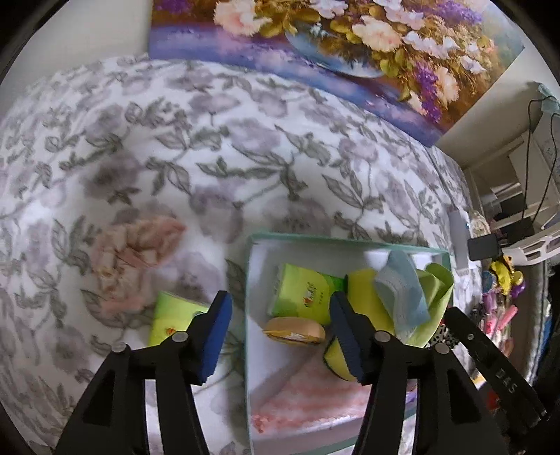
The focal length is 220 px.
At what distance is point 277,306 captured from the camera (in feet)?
0.55

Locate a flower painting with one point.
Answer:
(315,53)

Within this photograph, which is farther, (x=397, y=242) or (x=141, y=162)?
(x=397, y=242)

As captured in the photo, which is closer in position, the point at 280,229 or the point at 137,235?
the point at 137,235

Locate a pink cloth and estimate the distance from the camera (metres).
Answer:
(137, 252), 0.146 metres

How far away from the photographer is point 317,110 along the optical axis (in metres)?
0.27

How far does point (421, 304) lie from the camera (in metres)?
0.16

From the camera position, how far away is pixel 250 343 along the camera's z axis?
17.3 cm

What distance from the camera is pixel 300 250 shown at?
207 millimetres

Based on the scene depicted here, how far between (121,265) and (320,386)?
194 mm

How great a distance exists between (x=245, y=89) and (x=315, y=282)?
271mm

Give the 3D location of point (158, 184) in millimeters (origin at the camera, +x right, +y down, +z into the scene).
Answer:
(-119, -55, 184)

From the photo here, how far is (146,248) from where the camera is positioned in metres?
0.15

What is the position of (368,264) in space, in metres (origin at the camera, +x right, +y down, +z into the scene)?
(0.101, 0.027, 0.227)

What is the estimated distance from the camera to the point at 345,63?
0.783 ft

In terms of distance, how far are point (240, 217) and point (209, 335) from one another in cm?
13.7

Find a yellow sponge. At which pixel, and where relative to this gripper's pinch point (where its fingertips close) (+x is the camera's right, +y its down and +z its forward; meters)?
(338, 361), offset (0.043, 0.051, 0.002)

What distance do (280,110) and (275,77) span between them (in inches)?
3.36

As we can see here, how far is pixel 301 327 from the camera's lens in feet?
0.47

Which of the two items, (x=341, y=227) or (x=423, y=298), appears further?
(x=341, y=227)

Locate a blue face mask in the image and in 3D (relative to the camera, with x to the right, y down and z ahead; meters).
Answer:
[403, 291], at (0.097, 0.040, 0.146)

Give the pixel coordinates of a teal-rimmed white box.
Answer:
[249, 280]

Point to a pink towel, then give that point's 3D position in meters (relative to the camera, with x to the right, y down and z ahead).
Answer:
[315,399], at (0.032, 0.139, 0.148)
